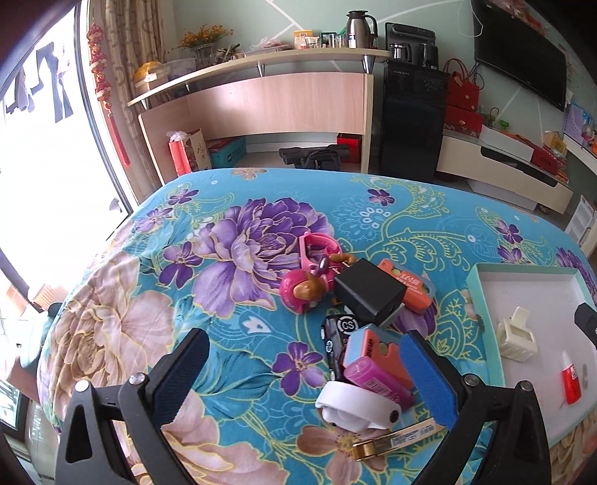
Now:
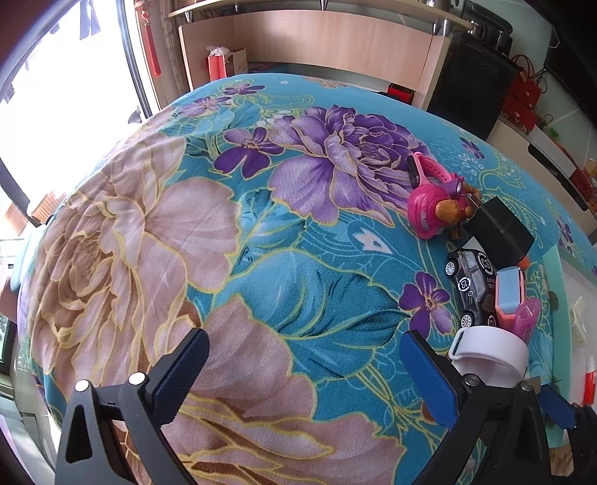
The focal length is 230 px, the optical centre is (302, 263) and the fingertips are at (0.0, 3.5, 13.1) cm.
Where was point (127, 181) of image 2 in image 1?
[106, 294]
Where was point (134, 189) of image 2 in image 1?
[111, 300]
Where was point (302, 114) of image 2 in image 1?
[220, 218]
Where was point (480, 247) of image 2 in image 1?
[347, 310]
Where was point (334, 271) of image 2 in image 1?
[228, 351]
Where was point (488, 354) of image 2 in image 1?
[330, 404]
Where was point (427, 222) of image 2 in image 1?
[291, 304]
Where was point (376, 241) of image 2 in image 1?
[259, 324]
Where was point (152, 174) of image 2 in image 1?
[121, 289]
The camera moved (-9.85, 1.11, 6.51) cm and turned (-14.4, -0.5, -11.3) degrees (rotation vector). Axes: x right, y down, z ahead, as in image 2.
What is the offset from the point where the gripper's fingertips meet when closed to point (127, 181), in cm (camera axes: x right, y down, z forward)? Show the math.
Same point in image 1: (106, 294)
Lens distortion: too large to triangulate
Depth by eye ≈ 17.0 cm
Right of the camera ≈ -17.6 cm
Down from the camera ≈ -8.2 cm
Offset = (right, down, depth) - fingertips = (-17.6, -8.2, 17.0) - (0.0, 3.5, 13.1) = (-17.6, -11.7, 3.9) cm
Between the fingers? no
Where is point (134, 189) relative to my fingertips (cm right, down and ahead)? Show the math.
Same point in image 1: (111, 300)
Lens distortion: too large to triangulate
Depth by eye ≈ 16.9 cm
Right of the camera ≈ -16.3 cm
Down from the camera ≈ -7.1 cm
Offset = (right, down, depth) - fingertips = (-16.3, -7.1, 16.9) - (0.0, 3.5, 13.1) = (-16.3, -10.6, 3.8) cm
Between the fingers? no
